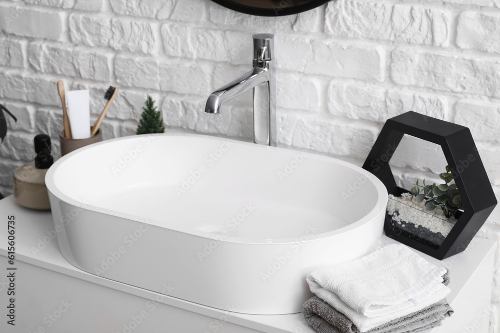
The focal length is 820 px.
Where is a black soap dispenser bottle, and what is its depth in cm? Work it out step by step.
Position in the image: (34, 176)
Opposite edges: (27, 207), (44, 134)
Size in the image = sqrt((44 - 27)^2 + (207 - 134)^2) = 75 px
Real size: about 12.7 cm
Distance = focal length * real size / size in the image = 820 * 12.7 / 75 = 138.9 cm
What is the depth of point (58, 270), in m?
1.244
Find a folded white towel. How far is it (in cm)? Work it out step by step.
Position in the image: (382, 282)
Opposite edges: (309, 284), (441, 280)
Size in the image = sqrt((441 - 309)^2 + (284 - 280)^2) = 132 px
Real size: about 17.9 cm
Distance = focal length * real size / size in the image = 820 * 17.9 / 132 = 111.2 cm
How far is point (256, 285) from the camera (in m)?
1.110
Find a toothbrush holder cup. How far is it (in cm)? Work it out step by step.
Position in the image: (77, 142)
Opposite edges: (60, 145), (102, 137)
Size in the image = sqrt((102 - 60)^2 + (145 - 137)^2) = 43 px
Real size: about 7.5 cm
Distance = focal length * real size / size in the image = 820 * 7.5 / 43 = 143.0 cm
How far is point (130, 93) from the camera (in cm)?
154.4
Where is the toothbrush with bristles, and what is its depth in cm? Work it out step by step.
Position in the image: (110, 100)
Opposite edges: (92, 136), (114, 87)
Size in the image = sqrt((114 - 92)^2 + (136 - 87)^2) = 54 px
Real size: about 9.8 cm
Distance = focal length * real size / size in the image = 820 * 9.8 / 54 = 148.8 cm
